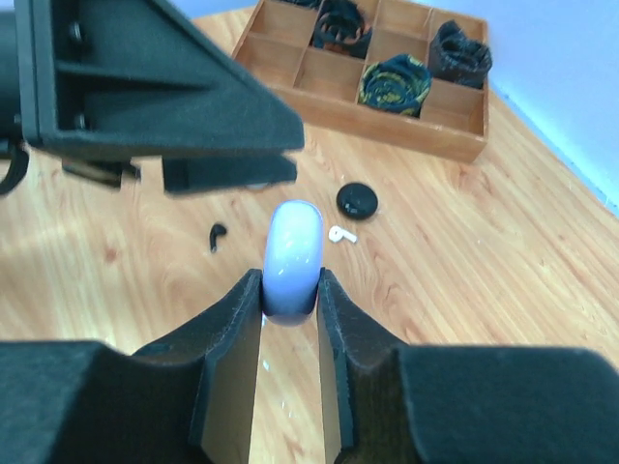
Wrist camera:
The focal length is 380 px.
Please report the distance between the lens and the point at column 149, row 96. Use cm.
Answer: 12.6
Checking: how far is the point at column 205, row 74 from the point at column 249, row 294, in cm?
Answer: 7.6
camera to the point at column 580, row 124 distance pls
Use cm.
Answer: 52.7
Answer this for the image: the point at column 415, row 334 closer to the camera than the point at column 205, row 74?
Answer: no
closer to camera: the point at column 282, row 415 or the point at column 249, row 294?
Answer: point at column 249, row 294
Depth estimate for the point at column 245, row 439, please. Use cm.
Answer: 10.2
